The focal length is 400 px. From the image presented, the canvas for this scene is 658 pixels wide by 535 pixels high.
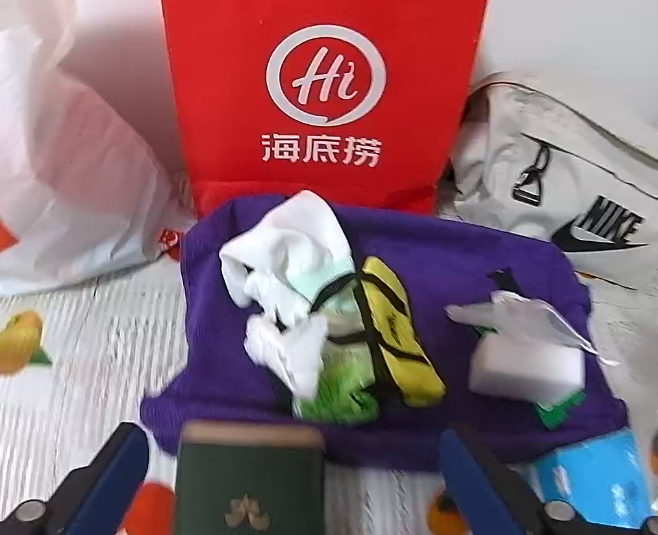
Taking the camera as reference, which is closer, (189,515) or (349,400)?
(189,515)

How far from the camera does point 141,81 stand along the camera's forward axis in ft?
1.12

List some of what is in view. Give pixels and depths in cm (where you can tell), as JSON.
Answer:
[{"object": "white sock", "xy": [289, 258], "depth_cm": 28.4}, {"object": "white sponge block", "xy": [523, 368], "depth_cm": 24.7}, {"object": "white mesh bag", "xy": [510, 316]}, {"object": "green packet", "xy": [334, 394], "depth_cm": 24.5}, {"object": "blue box", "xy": [601, 485], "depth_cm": 18.9}, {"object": "grey Nike bag", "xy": [575, 180], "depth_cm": 34.0}]

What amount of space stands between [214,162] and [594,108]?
381 millimetres

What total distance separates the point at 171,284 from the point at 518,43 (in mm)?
459

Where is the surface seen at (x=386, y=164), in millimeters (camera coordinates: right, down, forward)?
(50, -88, 332)

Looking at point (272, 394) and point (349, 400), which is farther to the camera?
point (272, 394)

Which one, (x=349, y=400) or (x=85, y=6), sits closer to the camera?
(x=349, y=400)

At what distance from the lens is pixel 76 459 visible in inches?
8.45

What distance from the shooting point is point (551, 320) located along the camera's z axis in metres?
0.31

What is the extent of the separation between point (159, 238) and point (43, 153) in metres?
0.15

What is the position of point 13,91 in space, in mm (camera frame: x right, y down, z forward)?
(-175, -110, 159)

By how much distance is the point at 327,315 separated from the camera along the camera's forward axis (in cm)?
25.4

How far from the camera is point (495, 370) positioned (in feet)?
0.82

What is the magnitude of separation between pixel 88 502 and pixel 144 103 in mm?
398

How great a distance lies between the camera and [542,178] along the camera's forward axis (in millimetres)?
349

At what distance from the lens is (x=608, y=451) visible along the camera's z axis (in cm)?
20.6

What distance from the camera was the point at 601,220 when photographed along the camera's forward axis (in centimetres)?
35.0
